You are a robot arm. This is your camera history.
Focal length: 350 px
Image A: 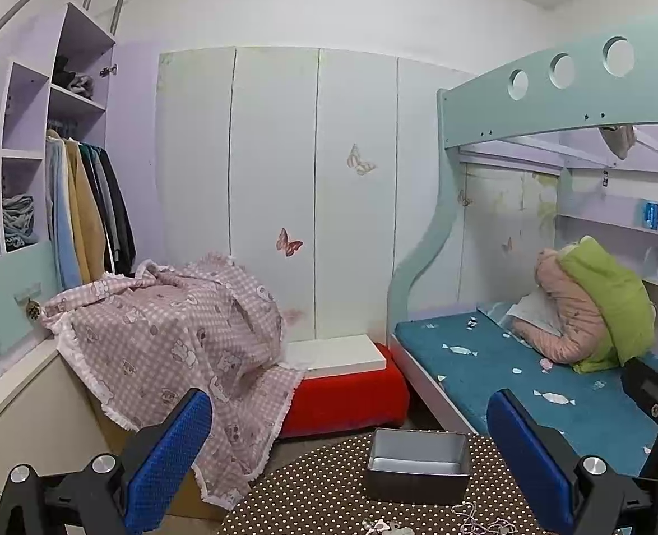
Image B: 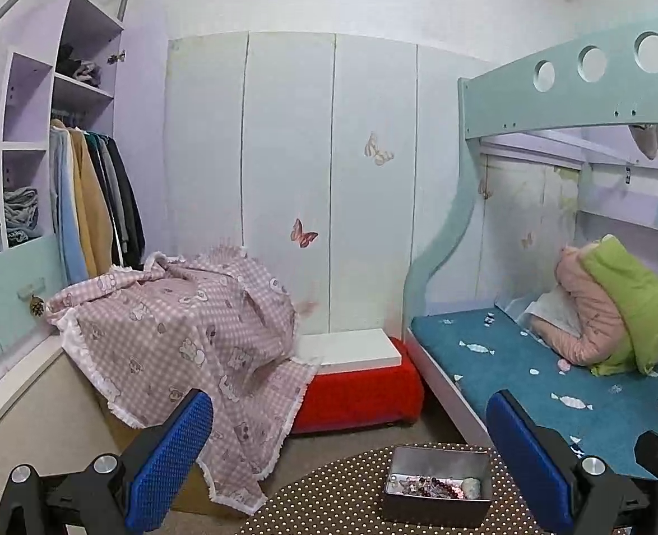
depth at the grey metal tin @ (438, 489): 0.4 m.
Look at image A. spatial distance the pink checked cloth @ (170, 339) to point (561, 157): 2.2 m.
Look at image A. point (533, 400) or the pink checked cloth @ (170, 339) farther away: Point (533, 400).
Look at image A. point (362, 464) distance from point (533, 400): 0.9 m.
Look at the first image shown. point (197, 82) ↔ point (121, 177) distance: 0.6 m.
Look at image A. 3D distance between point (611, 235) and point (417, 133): 1.2 m.
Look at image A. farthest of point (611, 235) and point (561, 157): Point (561, 157).
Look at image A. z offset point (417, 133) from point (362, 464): 1.1 m.
